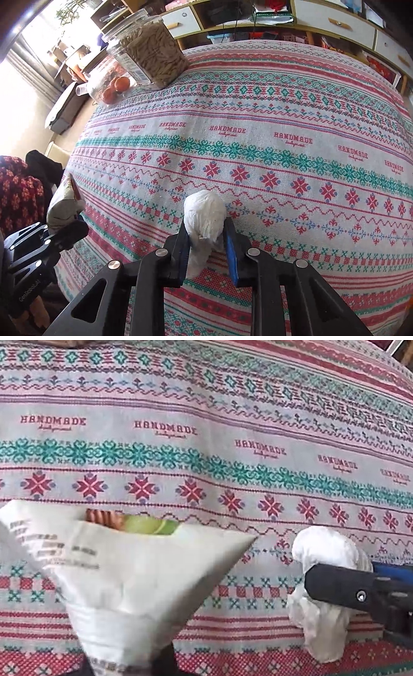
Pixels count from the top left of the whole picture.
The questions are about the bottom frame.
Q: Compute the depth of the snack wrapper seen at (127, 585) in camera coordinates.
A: It's 8.9cm away.
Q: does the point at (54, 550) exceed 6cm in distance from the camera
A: yes
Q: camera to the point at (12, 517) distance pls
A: Close to 9.5cm.
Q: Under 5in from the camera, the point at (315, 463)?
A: no
